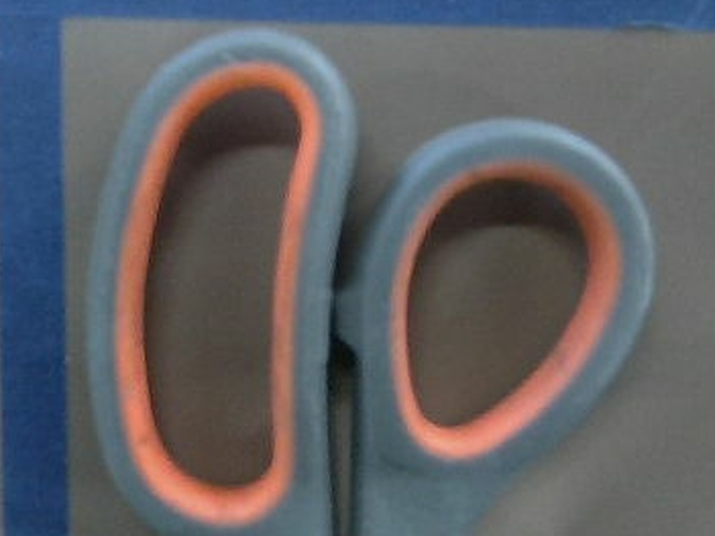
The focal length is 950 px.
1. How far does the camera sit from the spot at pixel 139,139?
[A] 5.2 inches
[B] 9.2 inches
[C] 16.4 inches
A
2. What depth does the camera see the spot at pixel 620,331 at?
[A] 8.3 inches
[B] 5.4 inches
B
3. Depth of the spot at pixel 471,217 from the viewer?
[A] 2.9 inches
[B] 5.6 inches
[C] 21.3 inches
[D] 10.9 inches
B
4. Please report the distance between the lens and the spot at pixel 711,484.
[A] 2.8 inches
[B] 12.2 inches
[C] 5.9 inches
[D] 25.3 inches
C
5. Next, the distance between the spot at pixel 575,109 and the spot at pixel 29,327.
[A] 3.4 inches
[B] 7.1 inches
A
